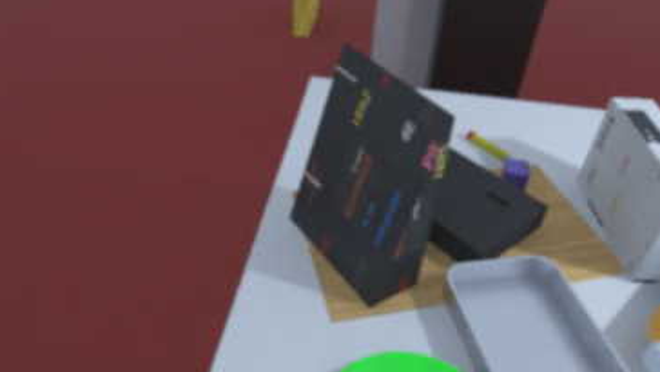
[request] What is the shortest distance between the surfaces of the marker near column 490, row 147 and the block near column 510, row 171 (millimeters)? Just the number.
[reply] 17
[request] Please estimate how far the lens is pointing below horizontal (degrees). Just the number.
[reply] 38
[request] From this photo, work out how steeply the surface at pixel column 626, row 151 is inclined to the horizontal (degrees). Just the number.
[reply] 90
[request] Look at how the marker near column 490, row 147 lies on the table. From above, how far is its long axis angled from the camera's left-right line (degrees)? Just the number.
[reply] 53
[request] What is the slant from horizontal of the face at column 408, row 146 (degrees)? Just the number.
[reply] 73
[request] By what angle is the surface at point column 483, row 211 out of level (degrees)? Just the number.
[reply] 1
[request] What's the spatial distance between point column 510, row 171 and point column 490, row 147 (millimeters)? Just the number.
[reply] 85
